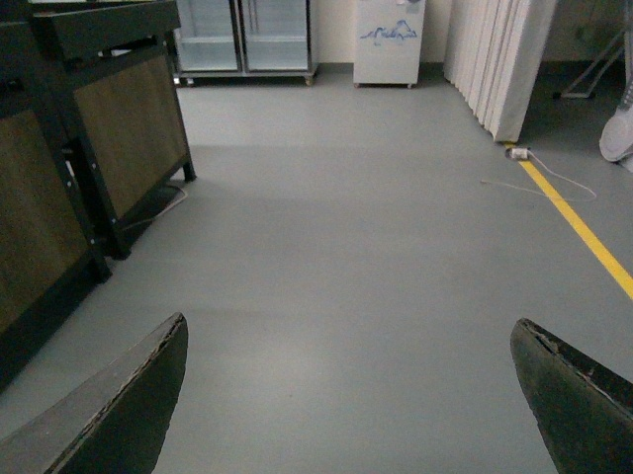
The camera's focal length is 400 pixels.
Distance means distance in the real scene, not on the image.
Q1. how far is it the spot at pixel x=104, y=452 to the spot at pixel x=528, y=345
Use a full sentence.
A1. The estimated distance from the spot at pixel x=528, y=345 to the spot at pixel x=104, y=452 is 0.091 m.

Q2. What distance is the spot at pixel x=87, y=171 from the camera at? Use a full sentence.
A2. The z-distance from the camera to the spot at pixel x=87, y=171 is 1.126 m.

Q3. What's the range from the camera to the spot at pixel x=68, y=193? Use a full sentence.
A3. As far as I can tell, the spot at pixel x=68, y=193 is 1.057 m from the camera.

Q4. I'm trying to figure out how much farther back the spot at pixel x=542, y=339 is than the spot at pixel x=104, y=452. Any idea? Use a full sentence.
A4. The distance from the camera to the spot at pixel x=542, y=339 exceeds that to the spot at pixel x=104, y=452 by 0.020 m.

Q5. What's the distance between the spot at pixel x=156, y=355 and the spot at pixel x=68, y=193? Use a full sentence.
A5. The spot at pixel x=68, y=193 lies at a distance from the spot at pixel x=156, y=355 of about 1.177 m.

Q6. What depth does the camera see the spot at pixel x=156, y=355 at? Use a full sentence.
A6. Along the camera's viewing axis, the spot at pixel x=156, y=355 is 0.081 m out.

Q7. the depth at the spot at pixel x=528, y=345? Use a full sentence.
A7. The spot at pixel x=528, y=345 appears at a camera distance of 0.092 m.

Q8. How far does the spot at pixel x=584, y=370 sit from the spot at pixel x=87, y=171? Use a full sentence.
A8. A string stretched from the spot at pixel x=87, y=171 to the spot at pixel x=584, y=370 would measure 1.289 m.

